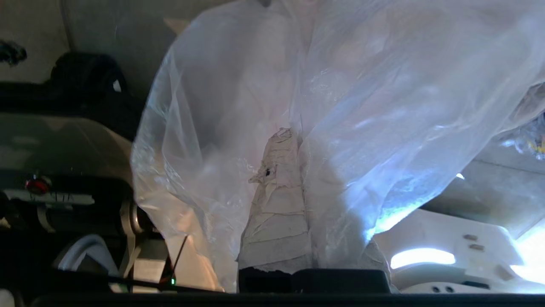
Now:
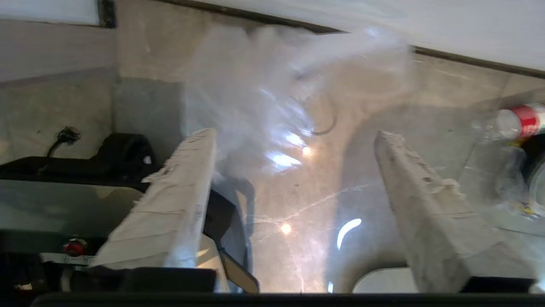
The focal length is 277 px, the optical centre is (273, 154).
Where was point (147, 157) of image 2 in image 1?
[115, 82]
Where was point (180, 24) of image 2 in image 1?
out of view
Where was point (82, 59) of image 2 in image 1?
out of view
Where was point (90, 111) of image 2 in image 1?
[39, 23]
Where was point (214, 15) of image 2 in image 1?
out of view
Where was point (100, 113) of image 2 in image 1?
[52, 26]
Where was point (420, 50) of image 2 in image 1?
out of view
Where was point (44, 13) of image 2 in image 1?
out of view
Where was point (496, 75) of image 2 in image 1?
out of view
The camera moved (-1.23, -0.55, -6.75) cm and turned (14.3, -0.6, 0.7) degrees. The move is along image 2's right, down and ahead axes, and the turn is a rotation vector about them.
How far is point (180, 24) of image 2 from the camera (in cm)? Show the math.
Same point in image 1: out of view, so can't triangulate
Depth ≈ 53.1 cm
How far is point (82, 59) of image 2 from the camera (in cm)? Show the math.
Same point in image 1: out of view, so can't triangulate
Depth ≈ 48.5 cm
